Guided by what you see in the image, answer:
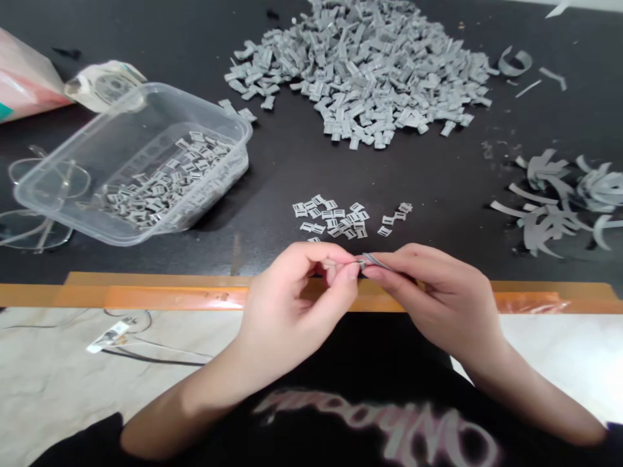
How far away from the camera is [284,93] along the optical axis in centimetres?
26.2

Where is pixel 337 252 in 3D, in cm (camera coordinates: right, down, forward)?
(1.7, 1.6, 13.1)

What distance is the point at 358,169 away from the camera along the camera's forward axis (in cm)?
23.7

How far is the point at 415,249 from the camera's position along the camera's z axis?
142 millimetres

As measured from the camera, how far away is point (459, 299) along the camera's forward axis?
11.1cm

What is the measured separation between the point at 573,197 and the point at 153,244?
487mm

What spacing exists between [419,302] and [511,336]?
4.577 feet

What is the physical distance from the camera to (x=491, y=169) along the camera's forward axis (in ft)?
0.744

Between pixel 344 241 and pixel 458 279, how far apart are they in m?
0.122

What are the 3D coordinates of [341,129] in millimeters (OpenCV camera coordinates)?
(37, -165, 241)

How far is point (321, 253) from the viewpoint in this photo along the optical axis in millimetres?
127

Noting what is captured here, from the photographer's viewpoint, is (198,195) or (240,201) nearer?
(198,195)

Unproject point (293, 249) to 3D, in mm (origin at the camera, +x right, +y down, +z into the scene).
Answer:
(-10, 13, 127)

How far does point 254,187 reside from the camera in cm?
24.3

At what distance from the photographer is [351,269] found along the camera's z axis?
0.427ft

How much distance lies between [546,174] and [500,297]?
0.207 metres

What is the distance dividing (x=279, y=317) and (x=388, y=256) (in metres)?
0.084

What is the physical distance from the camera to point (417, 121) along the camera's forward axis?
236 mm

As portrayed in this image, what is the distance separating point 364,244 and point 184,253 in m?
0.191
